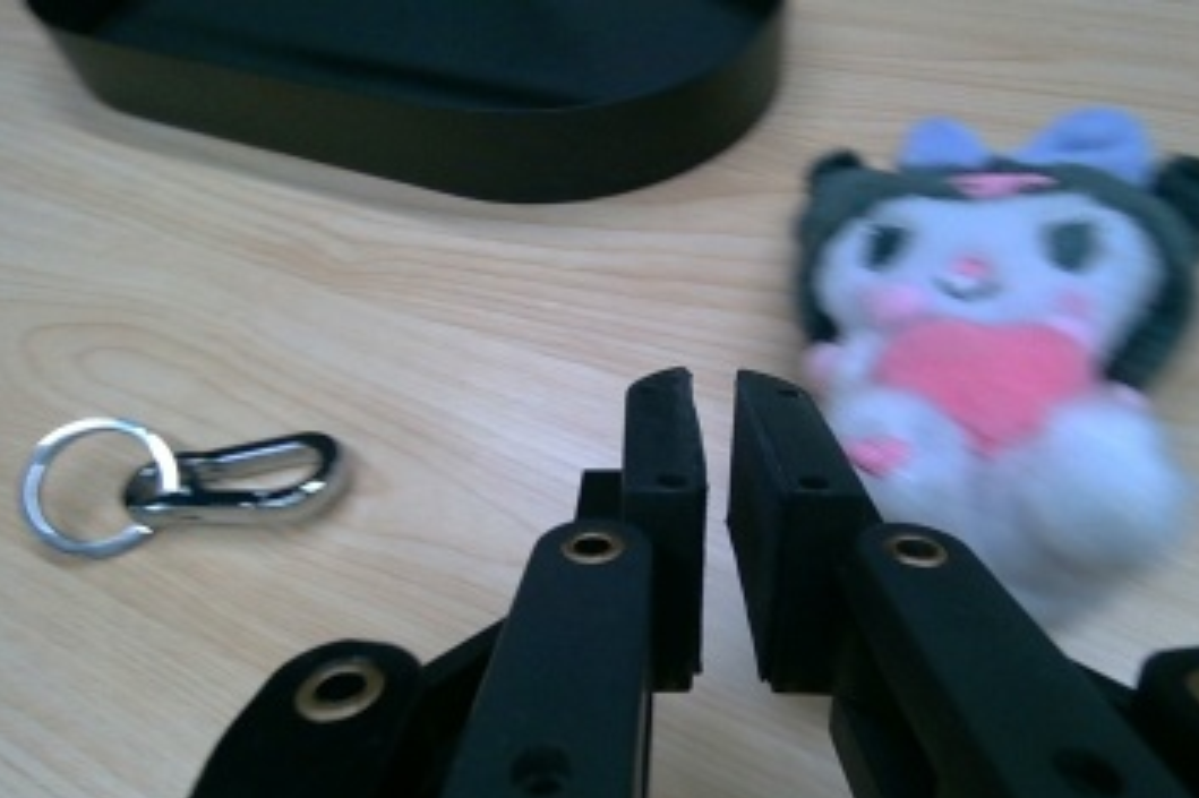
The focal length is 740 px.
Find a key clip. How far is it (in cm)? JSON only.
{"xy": [168, 497], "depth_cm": 15.5}
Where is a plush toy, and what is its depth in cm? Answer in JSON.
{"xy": [1000, 269], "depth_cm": 13.6}
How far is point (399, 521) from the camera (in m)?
0.158
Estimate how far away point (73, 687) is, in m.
0.141
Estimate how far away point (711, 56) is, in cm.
26.4
